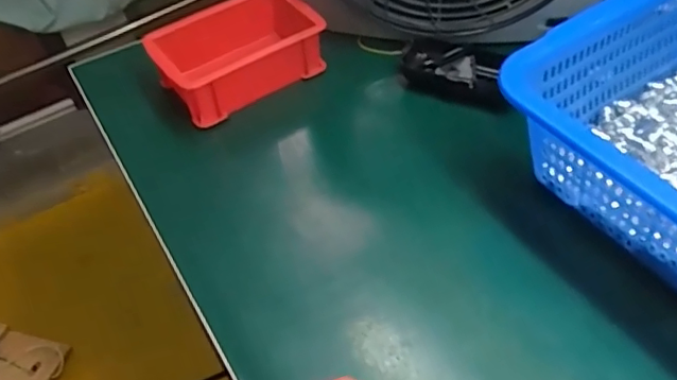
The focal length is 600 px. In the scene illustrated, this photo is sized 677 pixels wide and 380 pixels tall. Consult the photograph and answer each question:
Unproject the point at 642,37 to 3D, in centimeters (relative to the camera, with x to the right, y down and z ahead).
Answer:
(24.3, -12.2, 47.8)

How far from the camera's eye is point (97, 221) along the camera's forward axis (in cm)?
165.1

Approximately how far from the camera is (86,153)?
148.3 centimetres

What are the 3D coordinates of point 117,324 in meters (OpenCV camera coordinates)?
(-0.616, 0.374, 1.681)

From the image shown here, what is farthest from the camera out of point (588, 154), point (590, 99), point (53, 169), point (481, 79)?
point (53, 169)

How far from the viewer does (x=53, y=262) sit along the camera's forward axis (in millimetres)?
1654

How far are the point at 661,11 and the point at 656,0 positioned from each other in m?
0.018

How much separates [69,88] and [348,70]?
1203 millimetres

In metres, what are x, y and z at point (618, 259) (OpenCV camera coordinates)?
(0.215, 0.053, 0.461)

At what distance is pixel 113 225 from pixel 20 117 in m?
0.363

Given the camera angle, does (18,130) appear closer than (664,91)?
No

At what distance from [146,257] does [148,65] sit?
1.153m

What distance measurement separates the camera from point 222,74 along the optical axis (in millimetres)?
526

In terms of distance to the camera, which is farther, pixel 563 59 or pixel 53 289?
pixel 53 289

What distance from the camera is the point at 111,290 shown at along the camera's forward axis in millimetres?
1668

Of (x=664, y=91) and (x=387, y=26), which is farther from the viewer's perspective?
(x=387, y=26)

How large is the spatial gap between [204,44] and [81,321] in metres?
1.320

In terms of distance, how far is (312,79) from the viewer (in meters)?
0.588

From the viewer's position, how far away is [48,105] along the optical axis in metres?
1.568

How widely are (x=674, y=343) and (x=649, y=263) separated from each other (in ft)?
0.240

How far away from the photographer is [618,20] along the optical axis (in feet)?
1.476

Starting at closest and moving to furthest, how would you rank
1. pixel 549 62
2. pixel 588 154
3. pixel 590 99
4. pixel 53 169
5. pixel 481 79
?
1. pixel 588 154
2. pixel 549 62
3. pixel 590 99
4. pixel 481 79
5. pixel 53 169

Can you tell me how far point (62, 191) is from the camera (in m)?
1.614
